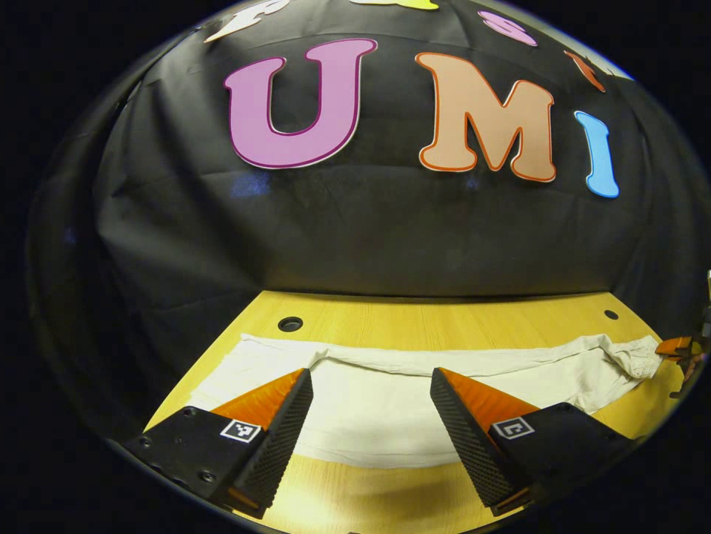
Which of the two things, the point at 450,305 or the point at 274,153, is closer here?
the point at 274,153

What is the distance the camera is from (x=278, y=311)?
0.529m

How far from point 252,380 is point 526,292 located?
62.7 cm

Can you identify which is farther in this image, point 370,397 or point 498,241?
point 498,241

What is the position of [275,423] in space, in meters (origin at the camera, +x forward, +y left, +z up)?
(0.081, 0.038, -0.079)

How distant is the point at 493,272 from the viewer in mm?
458

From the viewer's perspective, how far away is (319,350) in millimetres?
363

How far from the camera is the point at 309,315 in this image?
1.680 feet

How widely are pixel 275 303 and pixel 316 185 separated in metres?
0.339

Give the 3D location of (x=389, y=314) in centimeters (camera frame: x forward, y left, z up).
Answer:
(49.8, -7.2, -11.7)

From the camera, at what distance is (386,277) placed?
511 millimetres

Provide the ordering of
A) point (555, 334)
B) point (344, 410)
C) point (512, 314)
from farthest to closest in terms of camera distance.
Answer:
point (512, 314), point (555, 334), point (344, 410)

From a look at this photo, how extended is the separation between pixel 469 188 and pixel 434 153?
9.8 cm

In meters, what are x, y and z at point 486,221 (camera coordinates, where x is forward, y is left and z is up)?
(0.398, -0.251, 0.101)

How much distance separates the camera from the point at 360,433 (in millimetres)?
230

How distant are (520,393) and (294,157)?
585 mm

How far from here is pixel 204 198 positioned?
1.451 ft

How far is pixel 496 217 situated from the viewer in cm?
38.7

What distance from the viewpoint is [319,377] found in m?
0.332

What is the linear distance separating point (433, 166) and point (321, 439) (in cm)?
49.8

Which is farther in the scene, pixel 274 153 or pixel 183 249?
pixel 183 249

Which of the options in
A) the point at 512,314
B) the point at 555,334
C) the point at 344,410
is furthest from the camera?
the point at 512,314

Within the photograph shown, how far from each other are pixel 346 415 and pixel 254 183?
0.484 meters
